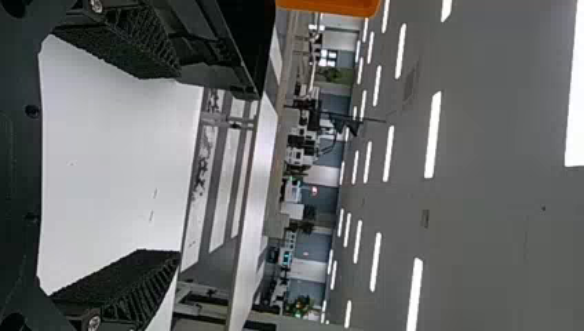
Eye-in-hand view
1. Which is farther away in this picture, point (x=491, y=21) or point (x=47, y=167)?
point (x=491, y=21)
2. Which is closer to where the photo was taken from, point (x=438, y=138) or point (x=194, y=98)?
point (x=194, y=98)
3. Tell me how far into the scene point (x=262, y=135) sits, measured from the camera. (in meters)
1.41
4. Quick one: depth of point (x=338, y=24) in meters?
11.20
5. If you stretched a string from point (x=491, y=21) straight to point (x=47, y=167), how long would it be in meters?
4.19
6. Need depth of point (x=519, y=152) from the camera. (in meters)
2.49
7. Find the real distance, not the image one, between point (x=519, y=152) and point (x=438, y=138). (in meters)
1.74
